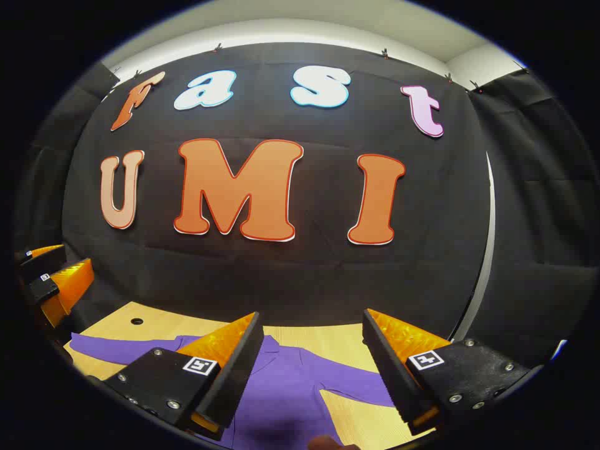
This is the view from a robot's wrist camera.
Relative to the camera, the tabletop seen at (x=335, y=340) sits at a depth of 0.562 metres.
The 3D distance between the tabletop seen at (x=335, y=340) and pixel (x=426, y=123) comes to 0.908 metres.
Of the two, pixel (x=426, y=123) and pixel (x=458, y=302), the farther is pixel (x=458, y=302).
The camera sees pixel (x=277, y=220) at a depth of 0.525 metres.
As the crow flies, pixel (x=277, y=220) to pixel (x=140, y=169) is 0.475 metres.
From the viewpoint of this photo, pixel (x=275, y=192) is 0.506 metres away.
